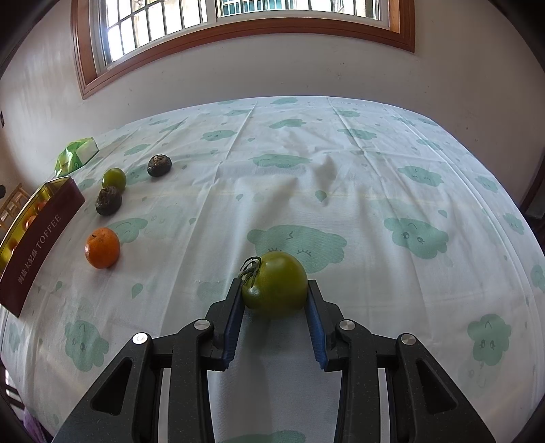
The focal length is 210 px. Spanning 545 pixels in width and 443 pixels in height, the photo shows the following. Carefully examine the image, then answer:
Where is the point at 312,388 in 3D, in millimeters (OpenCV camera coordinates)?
(21, 85, 88)

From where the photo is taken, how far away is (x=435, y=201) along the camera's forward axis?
180 mm

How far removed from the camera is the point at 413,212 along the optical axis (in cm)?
17.1

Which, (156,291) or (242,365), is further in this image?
(156,291)

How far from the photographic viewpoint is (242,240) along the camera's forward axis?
0.161 metres

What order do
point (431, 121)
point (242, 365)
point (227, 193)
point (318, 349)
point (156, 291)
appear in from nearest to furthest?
point (318, 349) < point (242, 365) < point (156, 291) < point (227, 193) < point (431, 121)

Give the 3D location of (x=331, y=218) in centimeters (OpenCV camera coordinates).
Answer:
(5.0, -1.1, 17.2)

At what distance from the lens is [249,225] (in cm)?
17.2

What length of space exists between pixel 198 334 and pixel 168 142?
367mm

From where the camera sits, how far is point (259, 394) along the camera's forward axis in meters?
0.087

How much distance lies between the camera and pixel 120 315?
0.387ft

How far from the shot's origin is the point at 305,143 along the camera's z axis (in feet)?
0.896

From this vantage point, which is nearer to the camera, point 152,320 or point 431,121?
point 152,320

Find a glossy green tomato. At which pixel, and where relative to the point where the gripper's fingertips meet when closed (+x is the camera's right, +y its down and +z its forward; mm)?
(275,288), offset (0, -8, -27)

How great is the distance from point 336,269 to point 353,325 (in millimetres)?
64

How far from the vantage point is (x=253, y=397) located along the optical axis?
0.086m

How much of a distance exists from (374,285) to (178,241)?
15.7cm

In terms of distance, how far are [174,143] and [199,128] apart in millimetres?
64
